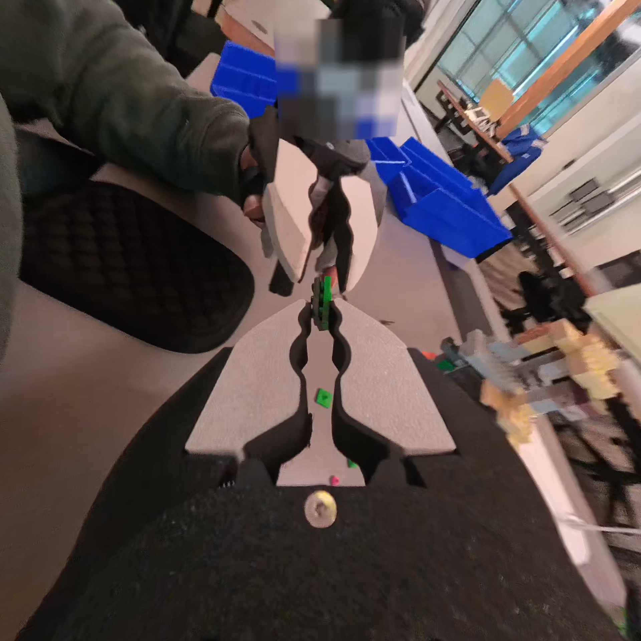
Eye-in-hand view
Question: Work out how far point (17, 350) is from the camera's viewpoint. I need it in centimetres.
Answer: ~17.5 centimetres

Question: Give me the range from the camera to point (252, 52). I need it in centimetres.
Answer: ~37.3 centimetres

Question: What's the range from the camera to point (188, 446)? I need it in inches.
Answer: ~2.5 inches

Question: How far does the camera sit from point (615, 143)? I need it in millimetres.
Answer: ~3623 millimetres

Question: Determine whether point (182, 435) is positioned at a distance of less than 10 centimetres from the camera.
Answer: yes

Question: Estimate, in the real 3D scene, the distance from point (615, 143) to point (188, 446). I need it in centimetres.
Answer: ~587.5 centimetres

